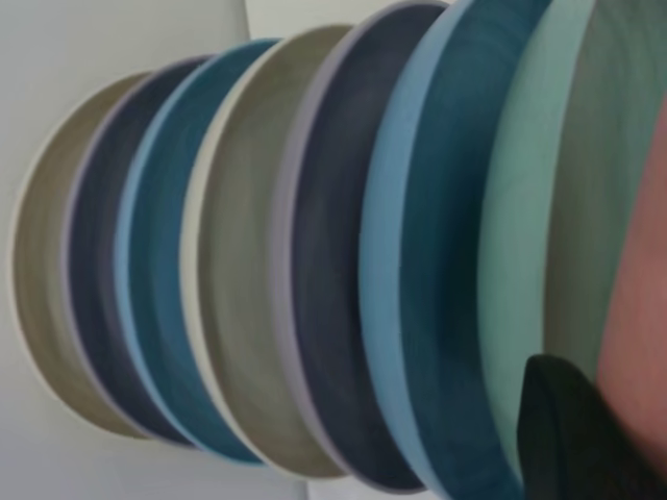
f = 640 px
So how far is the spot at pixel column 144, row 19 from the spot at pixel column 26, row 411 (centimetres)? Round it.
24 cm
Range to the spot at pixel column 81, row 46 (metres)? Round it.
0.37 m
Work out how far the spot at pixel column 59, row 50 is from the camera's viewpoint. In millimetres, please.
362 mm
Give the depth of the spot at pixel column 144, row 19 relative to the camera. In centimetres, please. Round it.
40 cm
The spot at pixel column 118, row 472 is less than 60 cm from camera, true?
yes
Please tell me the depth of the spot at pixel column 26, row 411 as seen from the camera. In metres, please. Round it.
0.34 m
